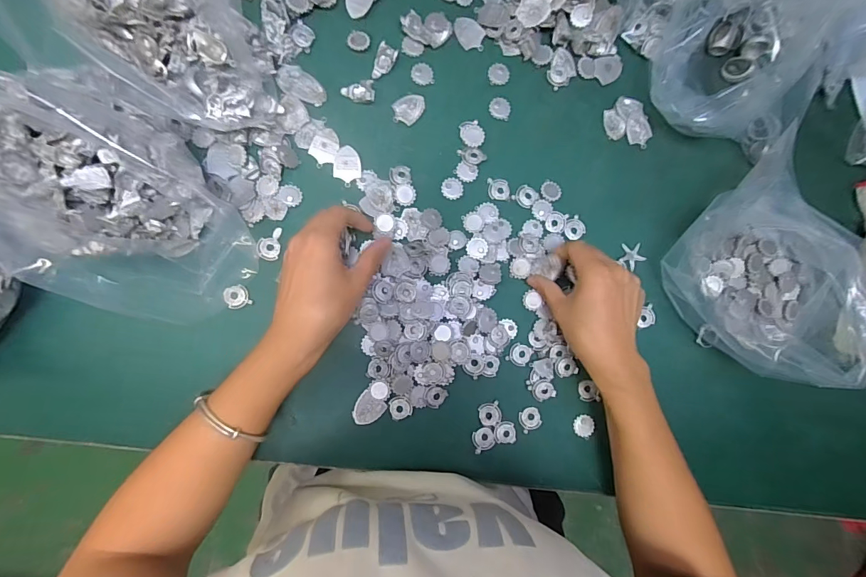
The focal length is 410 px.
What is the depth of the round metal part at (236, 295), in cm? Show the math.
Edges: (224, 301), (249, 293)
Physical size: about 2.4 cm
Size in the image = sqrt((249 - 224)^2 + (301 - 293)^2) = 26 px
Distance from the camera = focal length * physical size / size in the image = 410 * 2.4 / 26 = 37.8 cm
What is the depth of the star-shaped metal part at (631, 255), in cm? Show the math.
Edges: (617, 260), (646, 260)
Physical size: about 3.0 cm
Size in the image = 646 - 617 = 29 px
Distance from the camera = focal length * physical size / size in the image = 410 * 3.0 / 29 = 42.4 cm
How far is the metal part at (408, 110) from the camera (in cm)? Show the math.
Edges: (391, 107), (425, 107)
Physical size: about 3.3 cm
Size in the image = 425 - 391 = 34 px
Distance from the camera = focal length * physical size / size in the image = 410 * 3.3 / 34 = 39.8 cm
